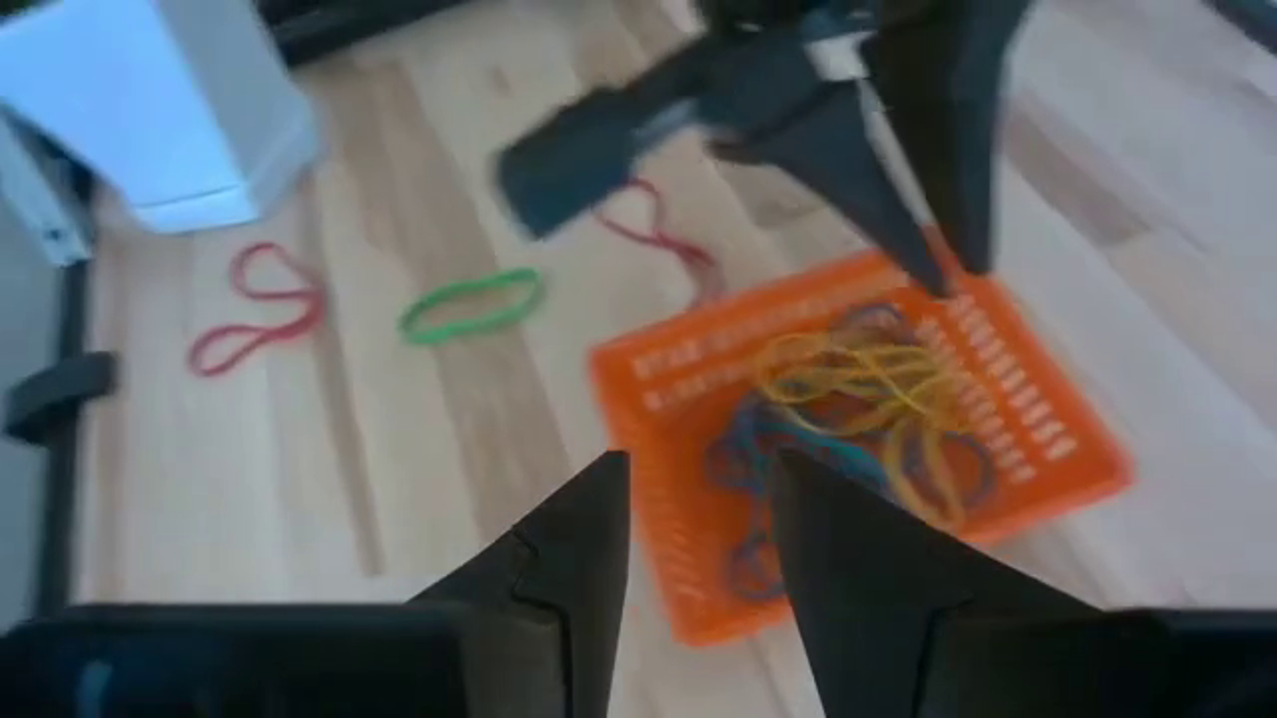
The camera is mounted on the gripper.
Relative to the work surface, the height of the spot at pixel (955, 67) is six inches.
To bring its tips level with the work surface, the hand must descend six inches.
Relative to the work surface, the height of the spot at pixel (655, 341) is two inches.
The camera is eleven inches above the work surface.
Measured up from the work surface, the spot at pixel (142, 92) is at four inches.
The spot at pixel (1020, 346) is two inches above the work surface.
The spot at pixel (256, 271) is zero inches above the work surface.
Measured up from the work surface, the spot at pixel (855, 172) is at six inches.
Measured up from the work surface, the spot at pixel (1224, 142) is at zero inches.
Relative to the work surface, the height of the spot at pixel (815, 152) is six inches.
